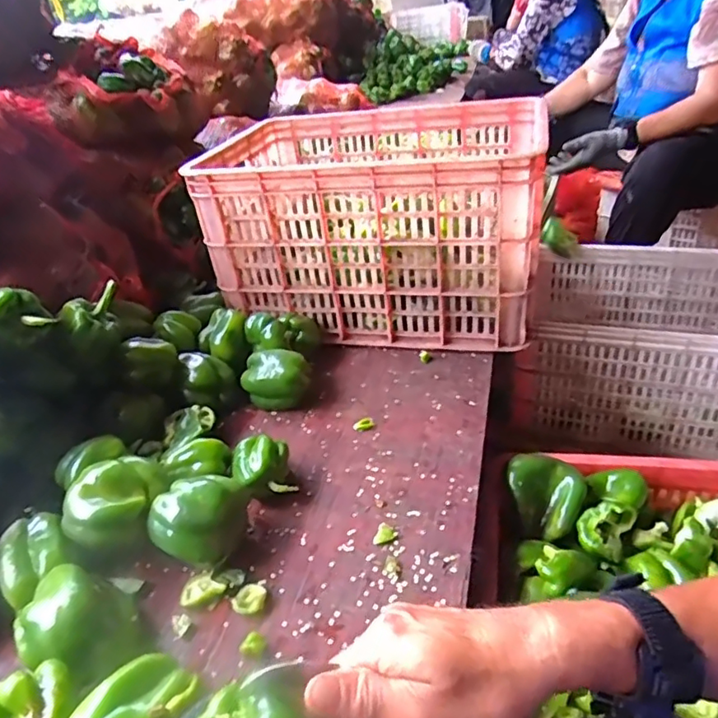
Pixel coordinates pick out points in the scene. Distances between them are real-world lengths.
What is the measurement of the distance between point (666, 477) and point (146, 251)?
2.948 ft

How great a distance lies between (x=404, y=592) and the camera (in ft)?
1.72

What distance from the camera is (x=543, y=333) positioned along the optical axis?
98.9 cm

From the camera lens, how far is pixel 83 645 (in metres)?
0.45

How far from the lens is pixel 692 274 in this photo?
1140 mm

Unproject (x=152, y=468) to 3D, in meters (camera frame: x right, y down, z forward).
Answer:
(-0.217, 0.115, 0.585)

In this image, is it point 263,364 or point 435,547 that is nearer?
point 435,547

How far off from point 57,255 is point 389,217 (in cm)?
44.5

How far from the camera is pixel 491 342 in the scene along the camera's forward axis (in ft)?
2.67

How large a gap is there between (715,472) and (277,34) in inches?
101.75

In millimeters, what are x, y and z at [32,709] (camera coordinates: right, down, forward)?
(-241, 259, 412)

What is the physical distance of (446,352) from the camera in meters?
0.83

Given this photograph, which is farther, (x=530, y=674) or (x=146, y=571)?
(x=146, y=571)

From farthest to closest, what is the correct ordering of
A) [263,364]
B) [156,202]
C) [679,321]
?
[679,321] → [156,202] → [263,364]

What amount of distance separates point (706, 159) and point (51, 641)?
1448mm

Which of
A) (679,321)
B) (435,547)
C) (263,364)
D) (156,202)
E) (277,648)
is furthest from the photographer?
(679,321)

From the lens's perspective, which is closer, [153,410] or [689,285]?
[153,410]

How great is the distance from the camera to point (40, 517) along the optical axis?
0.57 meters

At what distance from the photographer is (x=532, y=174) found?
0.68 metres

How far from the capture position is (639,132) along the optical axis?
4.215 ft

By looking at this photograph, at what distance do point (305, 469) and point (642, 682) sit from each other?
42.9cm

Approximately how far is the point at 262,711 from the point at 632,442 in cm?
95.5

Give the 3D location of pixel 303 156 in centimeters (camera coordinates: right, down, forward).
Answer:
(-10.7, -38.9, 107.2)
